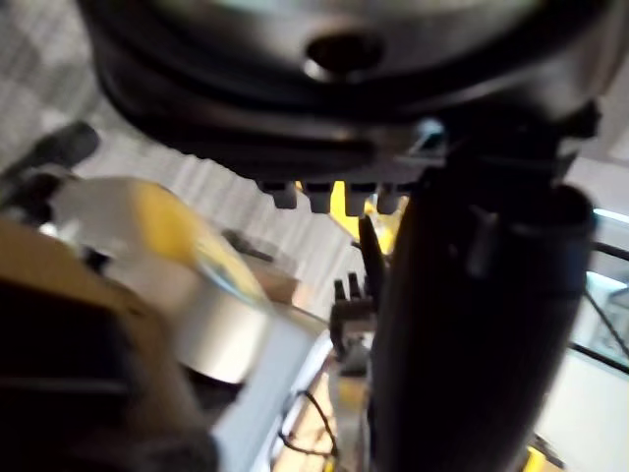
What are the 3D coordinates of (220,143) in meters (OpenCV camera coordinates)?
(-0.027, -0.028, 0.074)

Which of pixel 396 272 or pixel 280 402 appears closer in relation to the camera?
pixel 396 272

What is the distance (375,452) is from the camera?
8.5cm

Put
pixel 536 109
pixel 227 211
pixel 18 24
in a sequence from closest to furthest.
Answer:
pixel 536 109 < pixel 18 24 < pixel 227 211

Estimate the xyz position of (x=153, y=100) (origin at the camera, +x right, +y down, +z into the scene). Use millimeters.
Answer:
(-40, -35, 66)

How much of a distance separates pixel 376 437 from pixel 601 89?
0.317ft

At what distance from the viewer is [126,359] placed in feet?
0.317

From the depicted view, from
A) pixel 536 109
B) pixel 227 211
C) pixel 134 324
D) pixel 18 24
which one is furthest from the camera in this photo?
pixel 227 211

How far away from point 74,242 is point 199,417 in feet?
0.674

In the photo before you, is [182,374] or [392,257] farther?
[182,374]

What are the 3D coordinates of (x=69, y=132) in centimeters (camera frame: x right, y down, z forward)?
(-48.4, -22.6, 54.1)

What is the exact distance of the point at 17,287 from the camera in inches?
3.25

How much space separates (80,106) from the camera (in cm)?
55.0

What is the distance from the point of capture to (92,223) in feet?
0.745

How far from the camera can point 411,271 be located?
0.060m

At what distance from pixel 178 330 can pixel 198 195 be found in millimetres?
767

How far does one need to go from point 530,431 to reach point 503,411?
0.010m

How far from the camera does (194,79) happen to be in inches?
2.45

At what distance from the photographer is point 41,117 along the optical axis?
51.1cm

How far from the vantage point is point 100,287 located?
0.114m

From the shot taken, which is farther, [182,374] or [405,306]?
[182,374]

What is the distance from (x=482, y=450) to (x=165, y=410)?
9.2 cm

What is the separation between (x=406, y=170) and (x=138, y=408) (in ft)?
0.335
